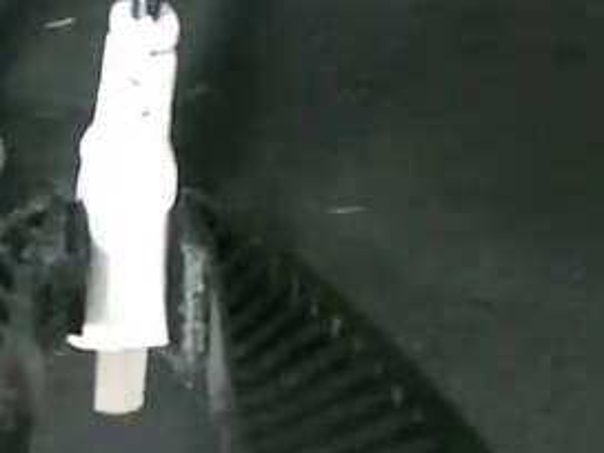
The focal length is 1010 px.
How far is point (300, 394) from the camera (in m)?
0.096
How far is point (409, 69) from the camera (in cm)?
13.9
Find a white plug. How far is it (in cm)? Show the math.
Pixel: (129, 178)
Edge pixels: (84, 205), (170, 208)
Size in pixels = sqrt((170 - 84)^2 + (208 - 205)^2) = 86 px
True size: about 1.1 cm
Depth = focal length * true size / size in pixels = 1010 * 1.1 / 86 = 12.9 cm
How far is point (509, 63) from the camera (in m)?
0.138
